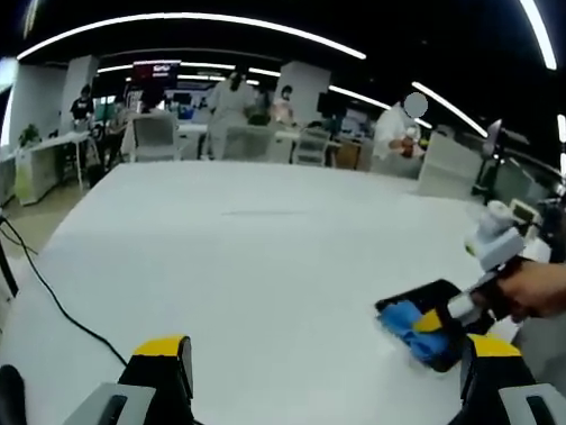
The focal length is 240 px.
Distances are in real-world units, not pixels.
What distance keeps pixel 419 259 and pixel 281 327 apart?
1.315 feet

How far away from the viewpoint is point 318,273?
410mm

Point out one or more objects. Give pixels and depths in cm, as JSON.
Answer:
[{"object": "white table", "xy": [239, 263], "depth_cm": 40.7}]

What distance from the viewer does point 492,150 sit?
145.2 cm

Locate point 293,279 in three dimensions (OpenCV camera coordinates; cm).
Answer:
(1.6, 11.1, 38.7)

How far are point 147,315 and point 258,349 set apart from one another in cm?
15.9

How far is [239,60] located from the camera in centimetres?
512.3

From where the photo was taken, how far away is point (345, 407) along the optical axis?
0.586 ft

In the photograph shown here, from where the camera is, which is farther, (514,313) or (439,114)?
(439,114)

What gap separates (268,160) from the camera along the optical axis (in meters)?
1.998

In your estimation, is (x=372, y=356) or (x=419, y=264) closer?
(x=372, y=356)

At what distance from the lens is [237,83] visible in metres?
2.157

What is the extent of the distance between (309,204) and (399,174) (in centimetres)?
130.8

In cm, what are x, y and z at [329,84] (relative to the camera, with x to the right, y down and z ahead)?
(113.0, -349.1, 572.0)

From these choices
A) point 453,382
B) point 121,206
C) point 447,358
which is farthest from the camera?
point 121,206

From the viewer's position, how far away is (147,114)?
1651mm

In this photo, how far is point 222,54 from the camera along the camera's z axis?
15.929 feet

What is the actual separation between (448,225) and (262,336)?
2.839 feet
